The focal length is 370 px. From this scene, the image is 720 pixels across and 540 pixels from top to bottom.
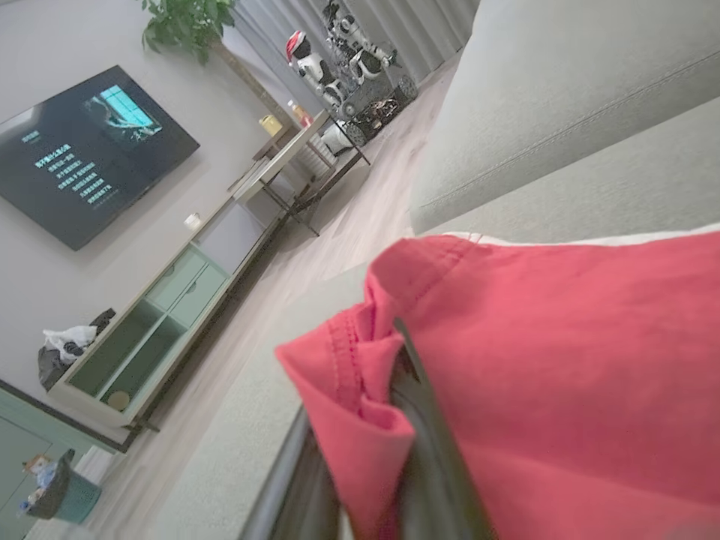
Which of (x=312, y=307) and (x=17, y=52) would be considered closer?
(x=312, y=307)

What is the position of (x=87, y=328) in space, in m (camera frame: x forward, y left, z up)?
(1.794, 1.336, -0.288)

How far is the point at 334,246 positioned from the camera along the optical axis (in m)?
1.908

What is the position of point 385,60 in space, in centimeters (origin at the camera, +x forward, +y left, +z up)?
(309.5, -20.3, 168.3)

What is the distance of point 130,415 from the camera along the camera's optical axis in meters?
1.750

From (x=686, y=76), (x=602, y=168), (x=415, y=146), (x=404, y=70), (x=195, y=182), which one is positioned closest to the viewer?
(x=602, y=168)

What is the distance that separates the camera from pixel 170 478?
1312 millimetres

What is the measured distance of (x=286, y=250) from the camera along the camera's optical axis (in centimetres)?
256.8

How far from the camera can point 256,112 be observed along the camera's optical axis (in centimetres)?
341.8

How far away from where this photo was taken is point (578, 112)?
0.446 metres

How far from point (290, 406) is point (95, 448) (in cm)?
243.2

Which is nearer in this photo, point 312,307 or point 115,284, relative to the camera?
point 312,307

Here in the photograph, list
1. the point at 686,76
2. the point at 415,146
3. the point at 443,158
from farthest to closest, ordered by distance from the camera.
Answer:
the point at 415,146 → the point at 443,158 → the point at 686,76

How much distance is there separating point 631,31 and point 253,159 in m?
2.990

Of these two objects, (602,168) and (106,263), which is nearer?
(602,168)

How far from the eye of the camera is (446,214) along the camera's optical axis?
567 millimetres

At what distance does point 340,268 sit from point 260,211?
1357 millimetres

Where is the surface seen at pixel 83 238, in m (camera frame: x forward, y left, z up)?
(2.087, 1.546, 0.178)

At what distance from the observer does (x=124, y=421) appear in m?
1.725

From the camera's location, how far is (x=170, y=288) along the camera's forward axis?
208.6 centimetres

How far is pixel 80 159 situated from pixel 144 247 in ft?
1.962

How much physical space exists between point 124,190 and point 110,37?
1174 mm

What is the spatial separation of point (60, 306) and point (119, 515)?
1.148 meters
